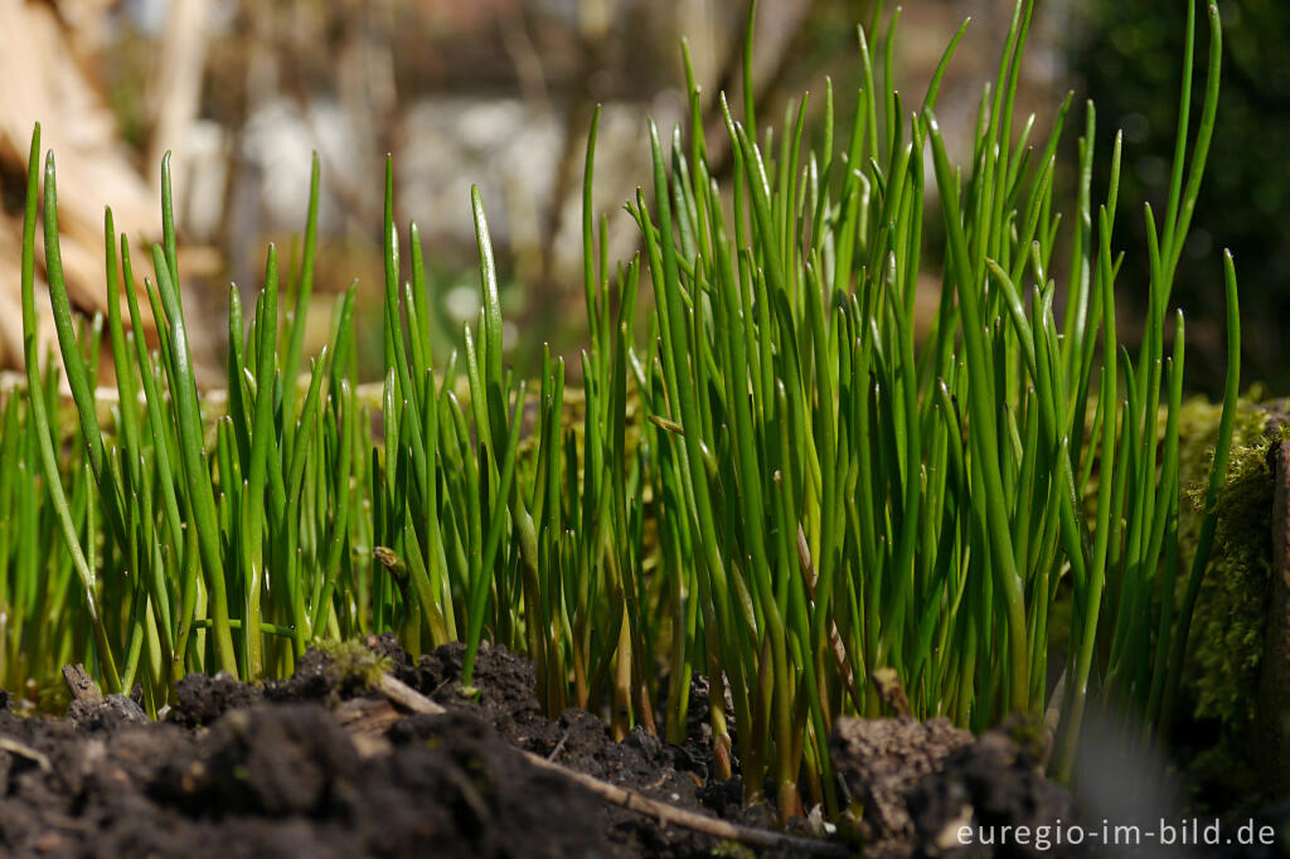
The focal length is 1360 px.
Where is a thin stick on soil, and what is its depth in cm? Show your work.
Pixel: (625, 794)
Edge pixels: (377, 689), (845, 852)
Apparent size = sqrt((845 - 377)^2 + (852 - 689)^2) = 496 px
Real size ≈ 10.0 cm
Distance = focal length * real size / apparent size = 1360 * 10.0 / 496 = 27.4 cm
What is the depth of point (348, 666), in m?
0.284
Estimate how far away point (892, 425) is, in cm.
29.6
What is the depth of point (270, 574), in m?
0.330
